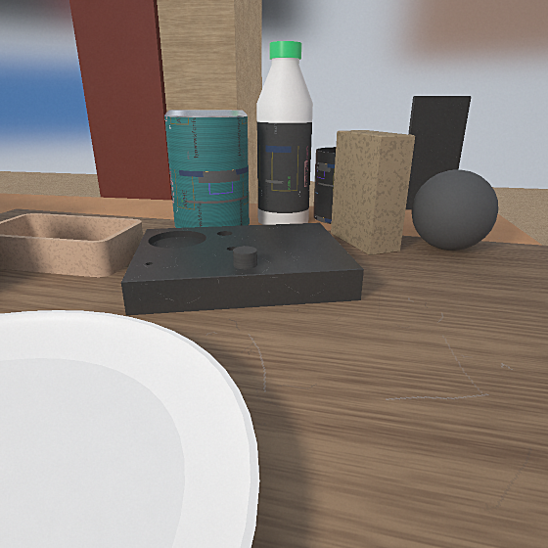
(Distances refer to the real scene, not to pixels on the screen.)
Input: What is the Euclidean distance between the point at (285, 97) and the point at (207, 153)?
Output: roughly 93 millimeters
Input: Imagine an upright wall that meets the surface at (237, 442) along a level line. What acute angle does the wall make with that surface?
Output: roughly 49 degrees
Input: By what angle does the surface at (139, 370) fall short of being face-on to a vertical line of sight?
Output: roughly 22 degrees
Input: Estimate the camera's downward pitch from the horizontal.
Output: roughly 23 degrees
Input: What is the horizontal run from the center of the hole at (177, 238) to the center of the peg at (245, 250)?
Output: roughly 76 millimeters
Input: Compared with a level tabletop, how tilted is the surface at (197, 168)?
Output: roughly 90 degrees
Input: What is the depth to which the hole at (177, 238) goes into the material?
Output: roughly 5 millimeters
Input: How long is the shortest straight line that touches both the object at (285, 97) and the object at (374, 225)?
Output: roughly 43 millimeters
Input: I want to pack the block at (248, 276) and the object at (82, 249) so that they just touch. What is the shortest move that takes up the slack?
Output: roughly 6 millimeters
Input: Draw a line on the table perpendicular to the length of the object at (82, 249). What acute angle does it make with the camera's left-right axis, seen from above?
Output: roughly 79 degrees
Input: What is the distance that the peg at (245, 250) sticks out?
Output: roughly 10 millimeters
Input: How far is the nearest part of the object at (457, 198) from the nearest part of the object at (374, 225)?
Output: roughly 11 millimeters
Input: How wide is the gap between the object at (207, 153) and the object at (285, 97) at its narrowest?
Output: roughly 16 millimeters
